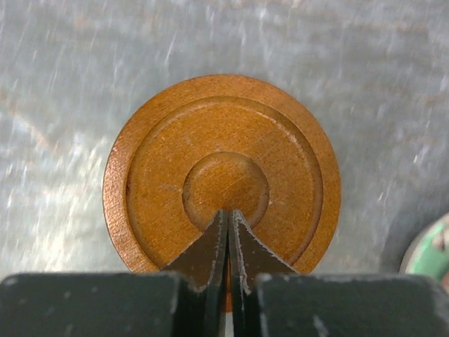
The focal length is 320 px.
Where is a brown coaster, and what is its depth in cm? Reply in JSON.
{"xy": [222, 170], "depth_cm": 14.8}
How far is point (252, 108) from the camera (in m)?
0.143
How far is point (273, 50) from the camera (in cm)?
15.6
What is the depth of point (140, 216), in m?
0.146
